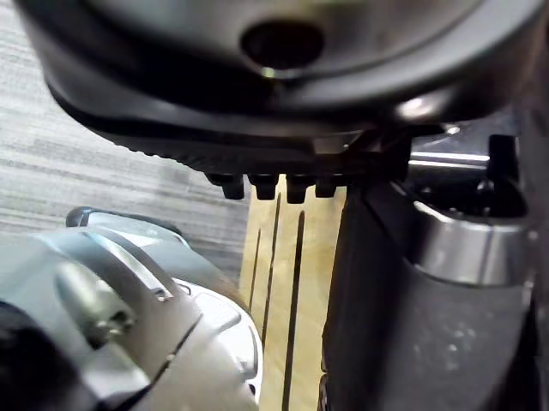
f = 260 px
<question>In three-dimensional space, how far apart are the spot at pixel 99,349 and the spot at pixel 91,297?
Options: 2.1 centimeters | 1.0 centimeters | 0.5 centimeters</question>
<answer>2.1 centimeters</answer>
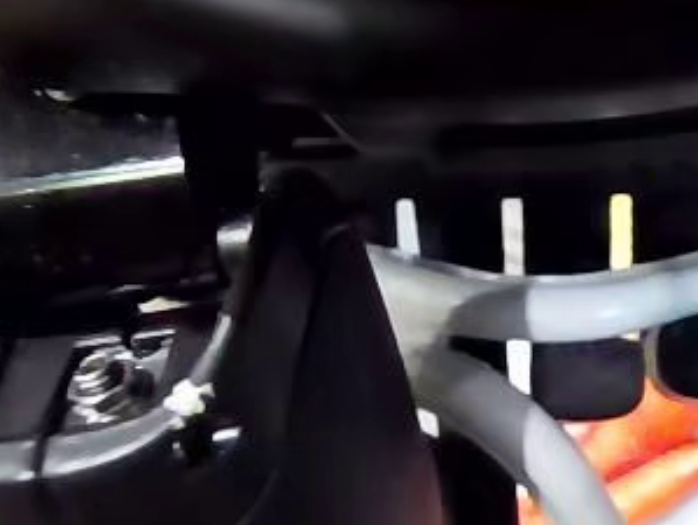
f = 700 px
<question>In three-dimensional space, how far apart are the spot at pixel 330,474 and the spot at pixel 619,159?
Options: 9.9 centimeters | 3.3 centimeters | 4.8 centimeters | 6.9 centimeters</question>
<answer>4.8 centimeters</answer>
